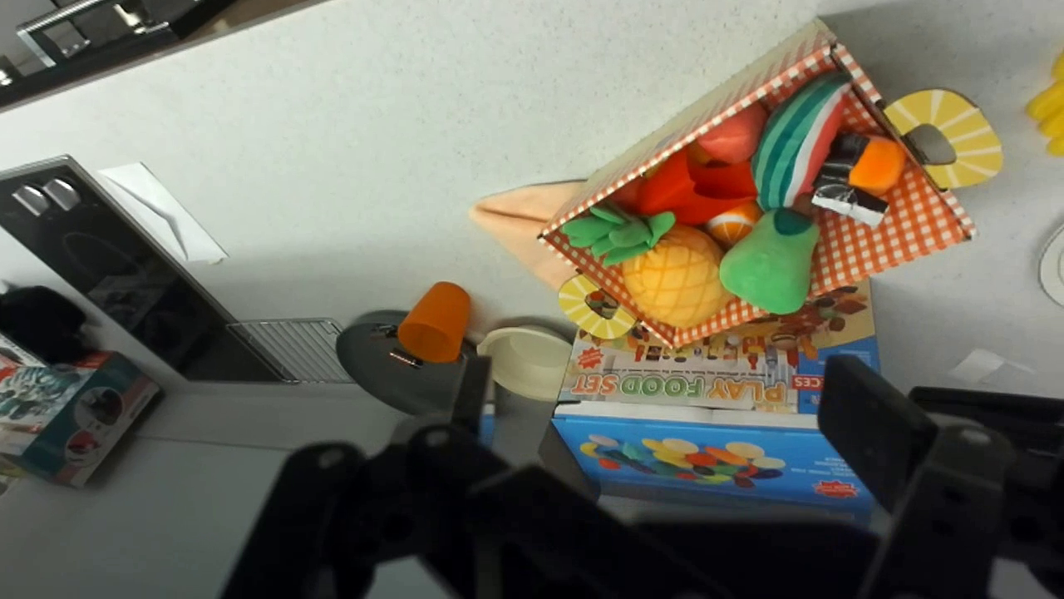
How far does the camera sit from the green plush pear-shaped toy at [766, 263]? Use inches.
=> roughly 18.4 inches
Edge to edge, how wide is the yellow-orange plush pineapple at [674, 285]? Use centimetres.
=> roughly 8.4 centimetres
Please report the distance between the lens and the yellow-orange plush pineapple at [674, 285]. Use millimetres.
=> roughly 509 millimetres
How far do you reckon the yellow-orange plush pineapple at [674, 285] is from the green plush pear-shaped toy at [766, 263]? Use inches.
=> roughly 3.0 inches
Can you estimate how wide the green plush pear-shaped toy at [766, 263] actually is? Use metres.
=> roughly 0.058 metres
